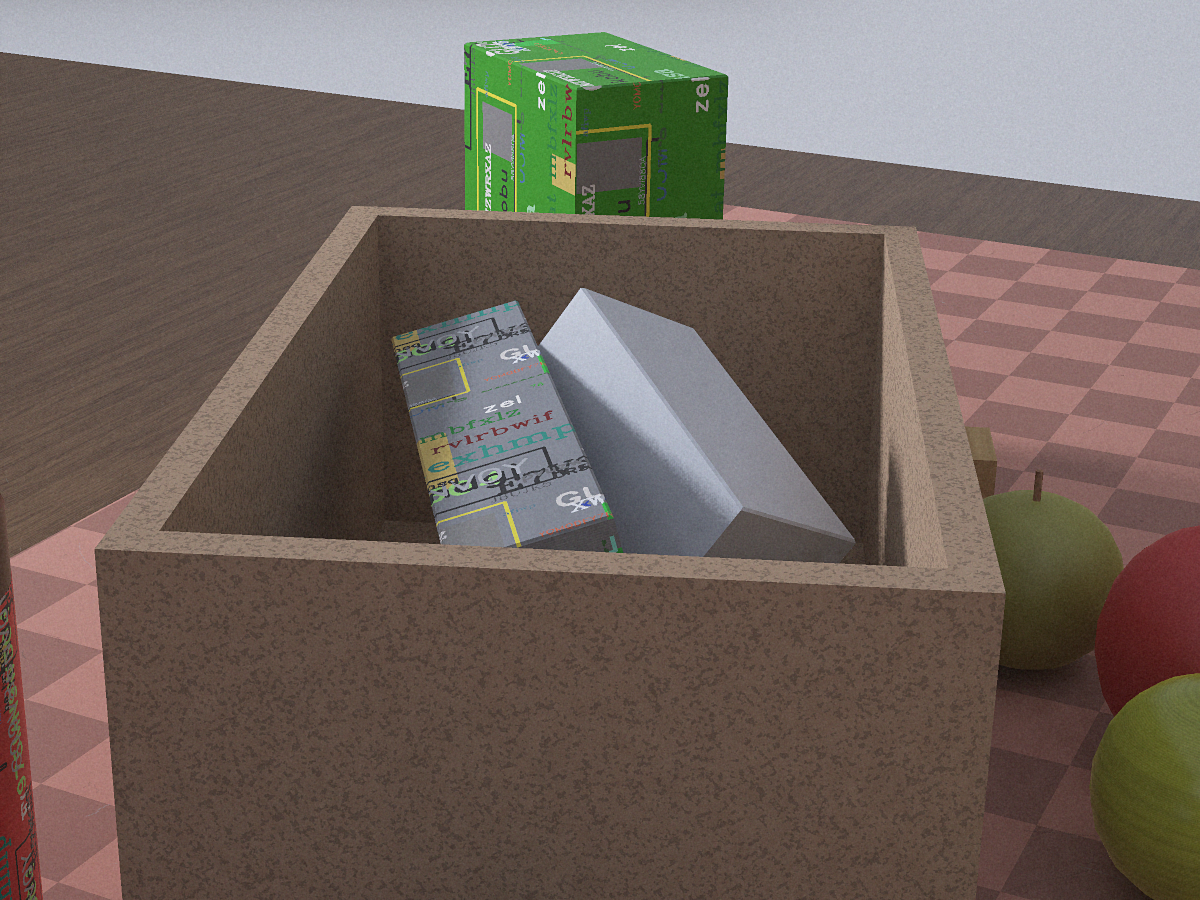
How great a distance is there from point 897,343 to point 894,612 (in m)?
0.198

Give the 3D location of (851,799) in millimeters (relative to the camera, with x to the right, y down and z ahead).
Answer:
(57, 79, 463)

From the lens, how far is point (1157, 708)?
1.734 feet

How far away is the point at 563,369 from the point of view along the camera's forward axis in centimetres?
62.7

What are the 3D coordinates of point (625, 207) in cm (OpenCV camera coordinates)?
(1.0, -9.1, 77.2)

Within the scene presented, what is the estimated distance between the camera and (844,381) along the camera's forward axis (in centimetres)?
73.1

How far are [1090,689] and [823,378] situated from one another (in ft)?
0.486

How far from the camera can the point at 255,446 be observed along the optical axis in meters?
0.554

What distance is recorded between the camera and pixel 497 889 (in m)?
0.479

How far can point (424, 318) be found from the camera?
28.93 inches

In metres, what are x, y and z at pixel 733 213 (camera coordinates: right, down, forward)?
(0.078, -0.138, 1.198)

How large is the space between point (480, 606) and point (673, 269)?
0.290m

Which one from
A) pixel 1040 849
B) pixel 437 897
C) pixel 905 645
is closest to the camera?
pixel 905 645

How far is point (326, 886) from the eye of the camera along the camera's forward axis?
19.00 inches

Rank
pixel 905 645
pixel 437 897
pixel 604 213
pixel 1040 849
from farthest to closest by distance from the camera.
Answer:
pixel 604 213 > pixel 1040 849 > pixel 437 897 > pixel 905 645

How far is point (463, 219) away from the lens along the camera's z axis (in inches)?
28.36

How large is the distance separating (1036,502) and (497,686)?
0.256m

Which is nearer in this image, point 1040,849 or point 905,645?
point 905,645

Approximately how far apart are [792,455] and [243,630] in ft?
1.058

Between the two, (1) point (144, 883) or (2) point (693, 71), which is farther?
(2) point (693, 71)

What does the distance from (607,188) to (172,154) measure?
179.33 inches

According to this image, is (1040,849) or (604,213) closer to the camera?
(1040,849)

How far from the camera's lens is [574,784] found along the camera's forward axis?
1.533 feet
